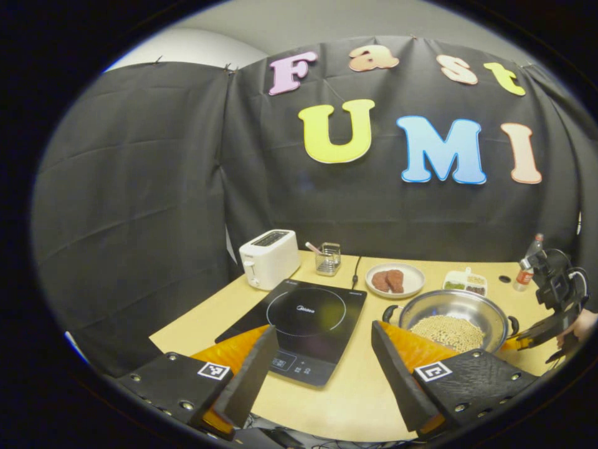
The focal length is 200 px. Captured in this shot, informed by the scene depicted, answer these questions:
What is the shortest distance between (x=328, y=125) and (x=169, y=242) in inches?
38.53

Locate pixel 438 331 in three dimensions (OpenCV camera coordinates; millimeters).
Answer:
(329, 298, 328)

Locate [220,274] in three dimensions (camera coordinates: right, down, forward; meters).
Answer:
(-0.452, 0.316, 1.043)

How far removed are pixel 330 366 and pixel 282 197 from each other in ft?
2.76

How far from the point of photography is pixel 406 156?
68.0 centimetres

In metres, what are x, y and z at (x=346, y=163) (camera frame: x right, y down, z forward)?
(0.195, -0.300, 0.799)

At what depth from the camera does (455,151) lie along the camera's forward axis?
57.6 cm

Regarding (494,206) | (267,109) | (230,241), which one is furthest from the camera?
(230,241)

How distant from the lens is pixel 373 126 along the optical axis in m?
0.70

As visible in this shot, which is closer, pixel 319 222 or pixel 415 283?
pixel 415 283

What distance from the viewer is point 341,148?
78.3 centimetres

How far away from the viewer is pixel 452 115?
52.3cm

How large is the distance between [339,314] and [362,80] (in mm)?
1038

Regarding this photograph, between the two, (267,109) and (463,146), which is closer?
(463,146)

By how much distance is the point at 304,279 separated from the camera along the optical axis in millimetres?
724

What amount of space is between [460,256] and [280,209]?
91.1 cm

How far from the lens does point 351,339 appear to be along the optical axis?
0.39 m

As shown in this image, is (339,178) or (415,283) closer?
(415,283)

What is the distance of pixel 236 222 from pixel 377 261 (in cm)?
78.9

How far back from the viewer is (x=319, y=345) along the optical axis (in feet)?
1.11

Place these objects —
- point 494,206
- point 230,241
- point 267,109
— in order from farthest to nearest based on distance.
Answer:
point 230,241
point 267,109
point 494,206

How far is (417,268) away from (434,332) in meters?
0.39

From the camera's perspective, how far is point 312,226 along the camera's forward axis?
0.95 metres
